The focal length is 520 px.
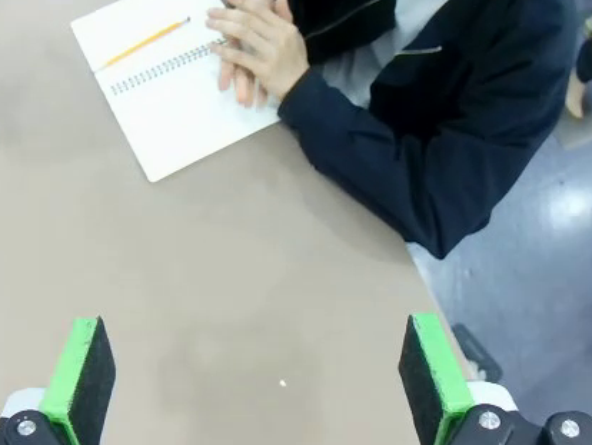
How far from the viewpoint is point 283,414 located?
56.5 cm

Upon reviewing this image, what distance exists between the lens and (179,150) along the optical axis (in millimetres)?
633

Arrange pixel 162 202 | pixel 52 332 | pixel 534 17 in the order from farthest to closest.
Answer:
pixel 162 202 → pixel 52 332 → pixel 534 17

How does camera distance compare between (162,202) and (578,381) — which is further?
(578,381)

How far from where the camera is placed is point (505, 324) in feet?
5.245

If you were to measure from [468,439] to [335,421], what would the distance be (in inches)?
20.39

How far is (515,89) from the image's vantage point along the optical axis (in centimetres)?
53.3

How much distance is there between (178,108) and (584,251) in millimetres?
1643

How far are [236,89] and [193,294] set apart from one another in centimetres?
25.5

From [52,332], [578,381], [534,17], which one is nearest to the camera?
[534,17]

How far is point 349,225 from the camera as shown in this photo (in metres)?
0.642

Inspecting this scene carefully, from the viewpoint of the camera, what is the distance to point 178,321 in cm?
57.7

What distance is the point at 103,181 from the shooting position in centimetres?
60.7

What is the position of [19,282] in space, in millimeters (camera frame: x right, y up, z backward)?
(-328, -73, -557)

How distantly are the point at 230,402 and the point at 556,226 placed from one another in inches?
61.39

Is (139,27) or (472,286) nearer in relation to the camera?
(139,27)

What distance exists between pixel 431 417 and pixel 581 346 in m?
1.844

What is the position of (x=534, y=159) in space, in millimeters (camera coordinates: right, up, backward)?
(882, 229, -1787)

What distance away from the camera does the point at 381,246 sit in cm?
64.0

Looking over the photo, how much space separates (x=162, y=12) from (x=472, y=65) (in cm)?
43.1

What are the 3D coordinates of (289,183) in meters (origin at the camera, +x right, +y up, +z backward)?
(-0.008, 0.048, -0.645)

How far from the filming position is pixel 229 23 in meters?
0.559

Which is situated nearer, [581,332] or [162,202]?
[162,202]
